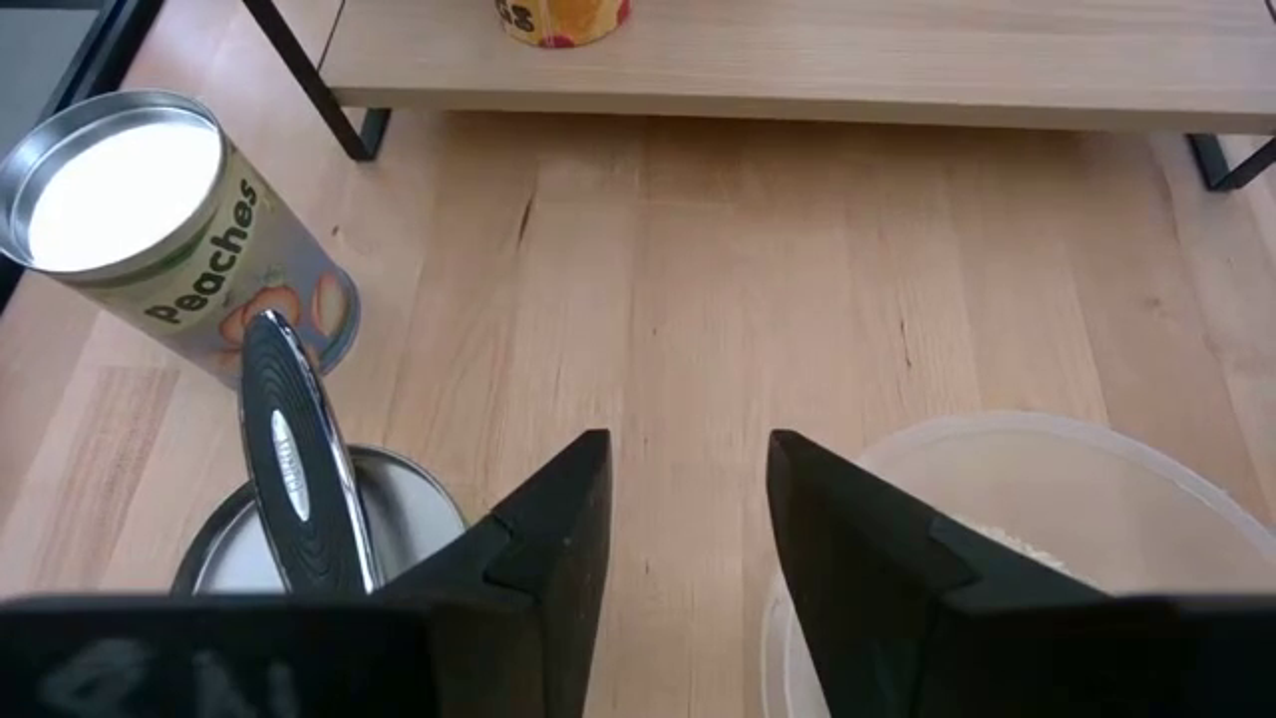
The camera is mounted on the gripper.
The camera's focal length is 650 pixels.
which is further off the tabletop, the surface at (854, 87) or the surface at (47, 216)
The surface at (47, 216)
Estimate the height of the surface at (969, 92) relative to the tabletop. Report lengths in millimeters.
Around 43mm
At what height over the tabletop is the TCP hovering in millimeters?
Around 133mm
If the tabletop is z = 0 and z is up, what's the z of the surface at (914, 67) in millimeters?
Around 43mm
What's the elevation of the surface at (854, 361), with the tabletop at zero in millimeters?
Around 0mm
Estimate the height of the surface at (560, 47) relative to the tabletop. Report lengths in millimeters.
Around 44mm
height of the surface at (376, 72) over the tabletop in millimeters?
Around 44mm
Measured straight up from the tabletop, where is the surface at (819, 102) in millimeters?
Around 42mm
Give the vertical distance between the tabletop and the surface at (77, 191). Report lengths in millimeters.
Around 92mm
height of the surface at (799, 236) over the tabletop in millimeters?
Around 0mm
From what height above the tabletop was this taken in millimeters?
Around 241mm
